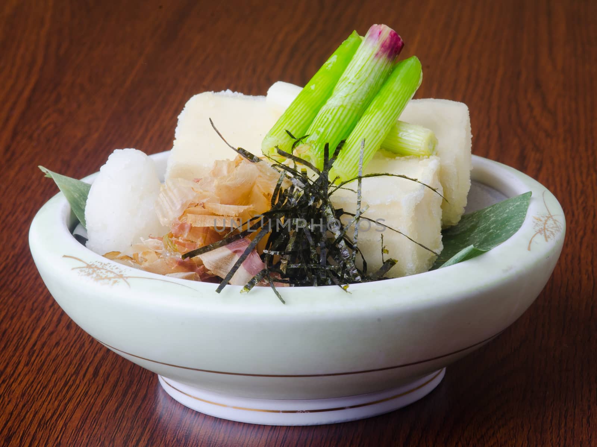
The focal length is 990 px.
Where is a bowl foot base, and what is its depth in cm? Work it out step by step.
Pixel: (301, 406)
Edge pixels: (174, 399), (437, 385)
Span in the image = √((437 − 174)² + (399 − 385)²) = 263 px
Physical span ≈ 8.6 cm
Depth = focal length × physical span / span in the image = 990 × 8.6 / 263 = 32.4 cm
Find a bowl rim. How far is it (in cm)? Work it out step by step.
Pixel: (312, 298)
Edge pixels: (40, 269), (559, 248)
Span in the image = √((559 − 40)² + (269 − 248)²) = 519 px
Physical span ≈ 15.5 cm
Depth = focal length × physical span / span in the image = 990 × 15.5 / 519 = 29.6 cm
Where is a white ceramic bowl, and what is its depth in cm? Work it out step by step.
Pixel: (312, 321)
Edge pixels: (83, 328), (531, 303)
Span in the image = √((531 − 83)² + (328 − 303)²) = 449 px
Physical span ≈ 13.3 cm
Depth = focal length × physical span / span in the image = 990 × 13.3 / 449 = 29.3 cm
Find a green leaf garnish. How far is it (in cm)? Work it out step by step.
Pixel: (482, 231)
Edge pixels: (431, 268), (530, 200)
Span in the image = √((530 − 431)² + (268 − 200)²) = 120 px
Physical span ≈ 4.2 cm
Depth = focal length × physical span / span in the image = 990 × 4.2 / 120 = 34.6 cm
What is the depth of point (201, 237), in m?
0.32
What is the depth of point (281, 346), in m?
0.29
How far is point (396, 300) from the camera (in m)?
0.28
